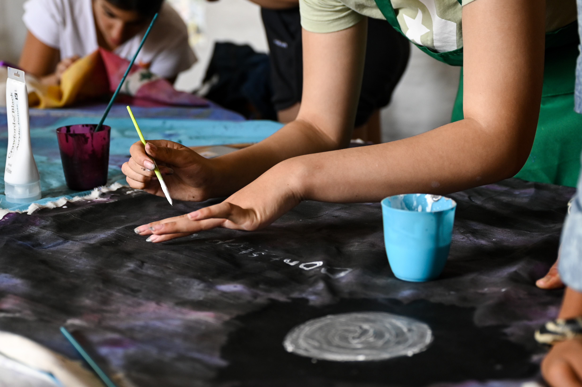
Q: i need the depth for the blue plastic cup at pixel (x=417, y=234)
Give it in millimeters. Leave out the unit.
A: 793
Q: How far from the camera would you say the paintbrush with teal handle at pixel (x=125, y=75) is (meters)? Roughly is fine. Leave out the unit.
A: 1.05
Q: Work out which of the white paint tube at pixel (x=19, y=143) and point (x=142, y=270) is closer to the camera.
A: point (x=142, y=270)
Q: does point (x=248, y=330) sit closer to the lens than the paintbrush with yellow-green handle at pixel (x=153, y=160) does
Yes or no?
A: yes
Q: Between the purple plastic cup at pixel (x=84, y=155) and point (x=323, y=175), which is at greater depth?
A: purple plastic cup at pixel (x=84, y=155)
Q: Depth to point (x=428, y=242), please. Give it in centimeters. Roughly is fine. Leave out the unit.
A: 79
